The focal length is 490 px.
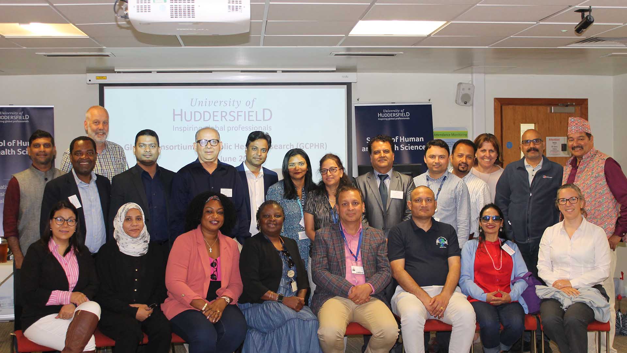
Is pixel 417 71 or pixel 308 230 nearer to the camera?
pixel 308 230

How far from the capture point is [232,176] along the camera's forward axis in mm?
4090

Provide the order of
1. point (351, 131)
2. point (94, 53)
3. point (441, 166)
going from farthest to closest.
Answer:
point (351, 131), point (94, 53), point (441, 166)

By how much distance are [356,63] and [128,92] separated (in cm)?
289

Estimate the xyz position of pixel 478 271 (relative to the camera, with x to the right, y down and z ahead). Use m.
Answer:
(1.25, 0.72, 3.70)

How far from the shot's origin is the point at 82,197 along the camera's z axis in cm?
374

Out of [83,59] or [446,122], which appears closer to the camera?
[83,59]

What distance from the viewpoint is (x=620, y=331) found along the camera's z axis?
4824mm

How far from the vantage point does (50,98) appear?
642cm

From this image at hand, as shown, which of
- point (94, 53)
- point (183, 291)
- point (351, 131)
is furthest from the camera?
point (351, 131)

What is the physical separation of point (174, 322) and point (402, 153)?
13.7ft

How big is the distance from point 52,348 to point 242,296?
126 cm

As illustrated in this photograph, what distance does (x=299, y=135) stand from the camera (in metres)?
6.32

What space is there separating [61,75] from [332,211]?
457 centimetres

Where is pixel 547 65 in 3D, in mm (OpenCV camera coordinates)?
(3091, -1462, 6457)

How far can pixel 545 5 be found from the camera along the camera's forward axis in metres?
3.99

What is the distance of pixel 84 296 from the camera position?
3.23 meters

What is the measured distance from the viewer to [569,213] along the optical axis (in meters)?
3.71

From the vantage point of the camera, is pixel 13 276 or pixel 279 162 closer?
pixel 13 276

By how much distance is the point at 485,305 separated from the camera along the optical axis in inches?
140

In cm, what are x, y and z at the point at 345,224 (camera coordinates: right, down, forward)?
(24, 36, 369)

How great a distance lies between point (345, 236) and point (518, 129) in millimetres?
4484

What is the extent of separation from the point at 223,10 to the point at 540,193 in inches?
119
